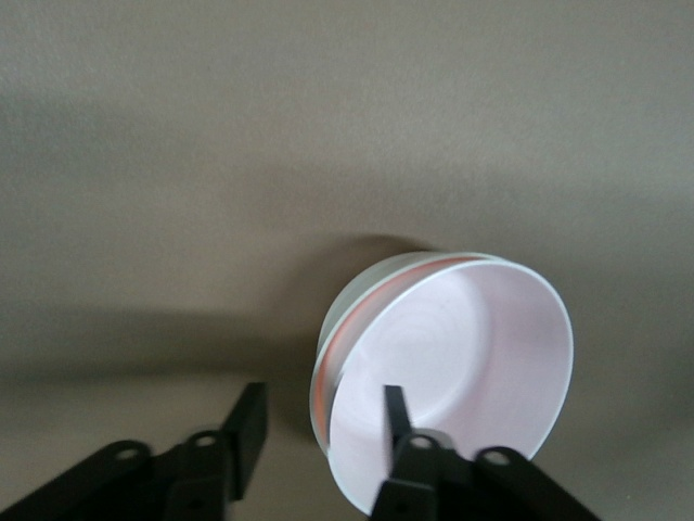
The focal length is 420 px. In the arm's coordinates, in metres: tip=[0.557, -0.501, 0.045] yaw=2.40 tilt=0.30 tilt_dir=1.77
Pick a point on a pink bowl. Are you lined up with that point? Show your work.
Pink bowl: pixel (466, 347)
Spot straight below the gripper: (324, 424)
Offset right in the image: about 0.080 m
Offset up in the image: about 0.006 m
Image right, in the arm's axes = (cos(yaw), sin(yaw)) = (cos(2.40), sin(2.40)) = (-0.737, 0.675)
Image up, in the arm's axes = (-sin(yaw), cos(yaw)) = (-0.675, -0.737)
Move = offset right * image right + offset up * image up = 0.080 * (-0.737, 0.675) + 0.006 * (-0.675, -0.737) = (-0.063, 0.050) m
Target = tip + move = (0.557, -0.501) + (-0.063, 0.050) = (0.494, -0.451) m
Distance to move = sqrt((-0.063)^2 + 0.050^2) = 0.080 m
Lined up (within 0.02 m)? 0.080 >= 0.02, so no
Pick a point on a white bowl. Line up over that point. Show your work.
White bowl: pixel (323, 352)
Spot straight below the gripper: (324, 424)
Offset right in the image: about 0.002 m
Offset up in the image: about 0.028 m
Image right, in the arm's axes = (cos(yaw), sin(yaw)) = (cos(2.40), sin(2.40)) = (-0.737, 0.675)
Image up, in the arm's axes = (-sin(yaw), cos(yaw)) = (-0.675, -0.737)
Move = offset right * image right + offset up * image up = 0.002 * (-0.737, 0.675) + 0.028 * (-0.675, -0.737) = (-0.020, -0.019) m
Target = tip + move = (0.557, -0.501) + (-0.020, -0.019) = (0.537, -0.520) m
Distance to move = sqrt((-0.020)^2 + (-0.019)^2) = 0.028 m
Lined up before the move (within 0.02 m)? 0.028 >= 0.02, so no
